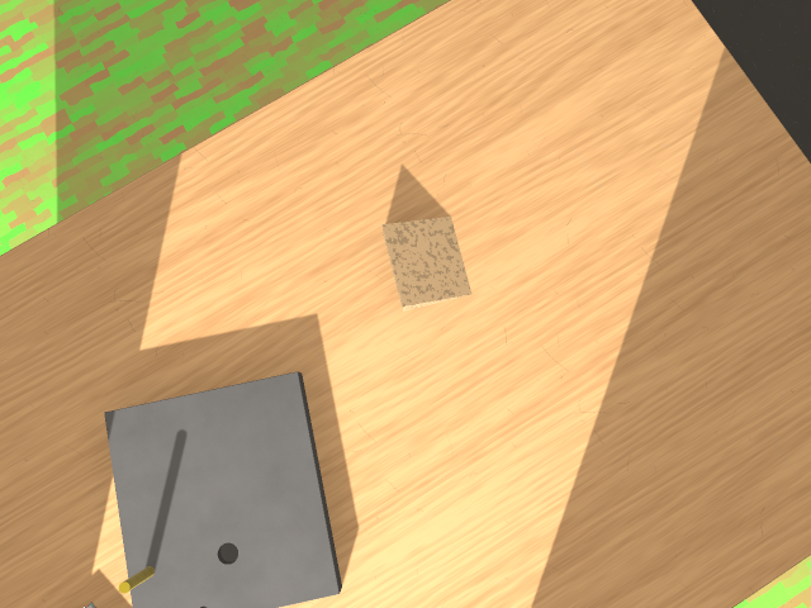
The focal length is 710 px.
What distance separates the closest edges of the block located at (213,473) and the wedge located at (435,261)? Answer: 10 centimetres
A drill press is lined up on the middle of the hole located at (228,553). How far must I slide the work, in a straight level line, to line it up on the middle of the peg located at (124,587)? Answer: 6 centimetres
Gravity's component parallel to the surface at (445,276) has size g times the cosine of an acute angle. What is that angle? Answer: 65°
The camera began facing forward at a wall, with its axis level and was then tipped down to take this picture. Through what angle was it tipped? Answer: 81°
